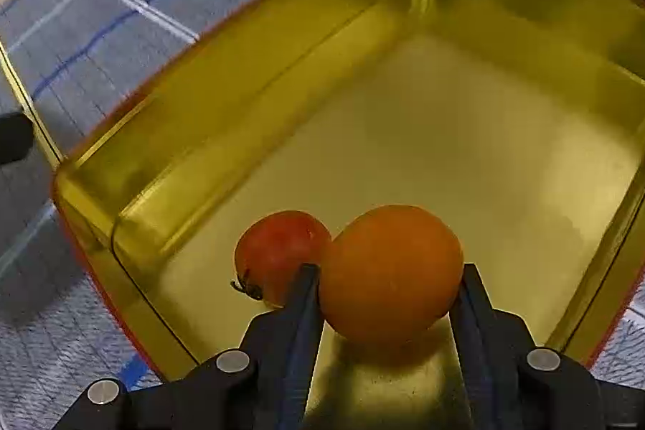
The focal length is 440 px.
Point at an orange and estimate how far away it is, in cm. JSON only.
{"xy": [390, 270], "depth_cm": 9.9}
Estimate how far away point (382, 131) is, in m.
0.195
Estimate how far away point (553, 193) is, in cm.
17.4
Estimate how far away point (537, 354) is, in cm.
7.6
